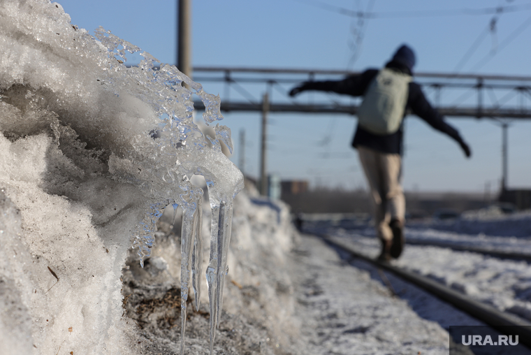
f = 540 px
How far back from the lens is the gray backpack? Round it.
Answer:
4.2 metres
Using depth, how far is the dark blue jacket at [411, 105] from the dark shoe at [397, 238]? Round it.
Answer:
1.1 metres
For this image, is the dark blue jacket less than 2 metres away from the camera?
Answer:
No
